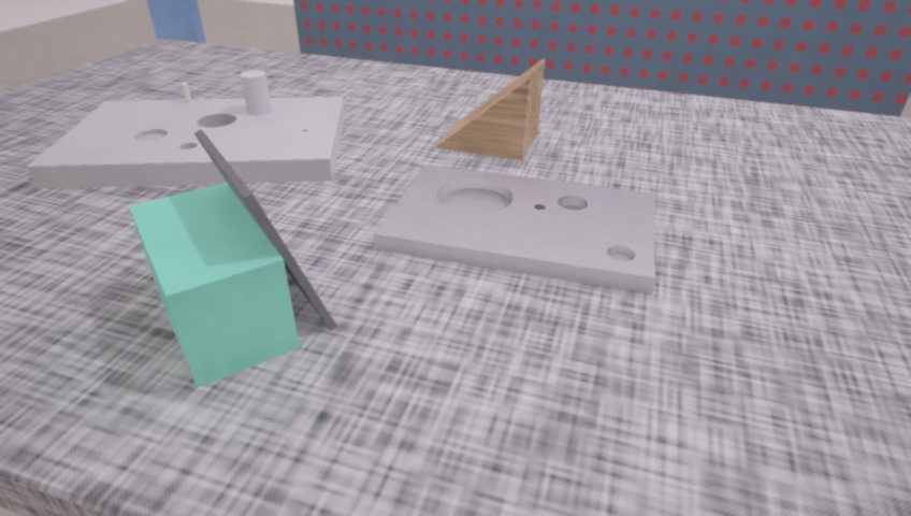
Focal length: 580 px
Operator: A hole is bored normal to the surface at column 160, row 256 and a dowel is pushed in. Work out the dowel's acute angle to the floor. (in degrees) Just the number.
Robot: 90
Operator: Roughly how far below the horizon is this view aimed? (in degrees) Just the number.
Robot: 34
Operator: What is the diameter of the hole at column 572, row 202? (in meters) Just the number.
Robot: 0.019
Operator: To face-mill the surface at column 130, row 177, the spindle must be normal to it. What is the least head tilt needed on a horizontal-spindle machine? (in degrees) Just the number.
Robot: 0
